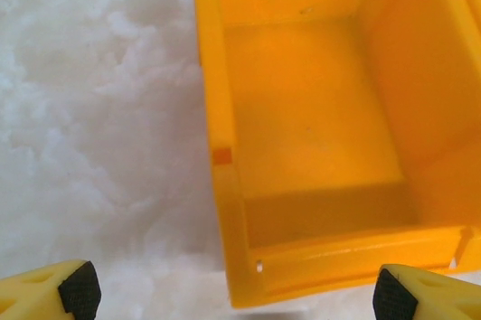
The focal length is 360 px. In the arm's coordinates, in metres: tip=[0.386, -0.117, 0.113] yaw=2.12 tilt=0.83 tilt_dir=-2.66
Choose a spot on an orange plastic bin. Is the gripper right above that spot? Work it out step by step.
Orange plastic bin: at (368, 145)
Going straight down, the gripper lands at: (226, 282)
Gap right in the image ≈ 0.086 m
Gap up in the image ≈ 0.077 m
Image right, in the arm's axes = (cos(yaw), sin(yaw)) = (cos(2.12), sin(2.12)) = (-0.522, 0.853)
Image up, in the arm's axes = (-sin(yaw), cos(yaw)) = (-0.853, -0.522)
Move = gap right · image right + gap up · image up = 0.086 · (-0.522, 0.853) + 0.077 · (-0.853, -0.522) = (-0.111, 0.033) m
New position = tip + move = (0.386, -0.117) + (-0.111, 0.033) = (0.275, -0.084) m
Distance to move = √((-0.111)² + 0.033²) = 0.116 m
Lined up (within 0.02 m)? 0.116 ≥ 0.02, so no
